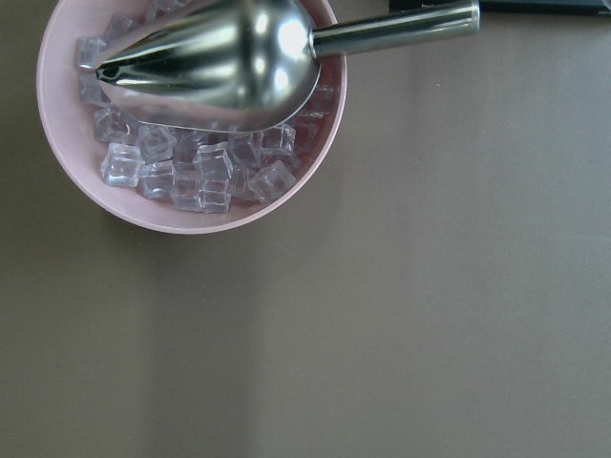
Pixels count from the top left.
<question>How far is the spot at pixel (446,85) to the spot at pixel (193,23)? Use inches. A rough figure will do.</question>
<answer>about 8 inches</answer>
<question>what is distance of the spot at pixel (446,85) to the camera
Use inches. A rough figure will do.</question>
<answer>about 15 inches</answer>
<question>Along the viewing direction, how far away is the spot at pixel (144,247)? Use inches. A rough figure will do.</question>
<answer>about 15 inches</answer>
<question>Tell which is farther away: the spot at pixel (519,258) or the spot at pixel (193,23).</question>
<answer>the spot at pixel (519,258)</answer>
